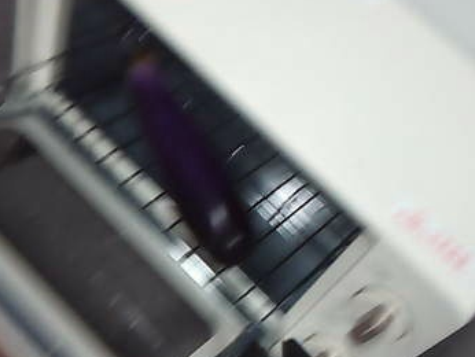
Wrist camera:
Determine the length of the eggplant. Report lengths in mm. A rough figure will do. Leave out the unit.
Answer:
167
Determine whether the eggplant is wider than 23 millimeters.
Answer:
yes
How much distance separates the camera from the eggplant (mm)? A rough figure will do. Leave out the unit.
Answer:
436
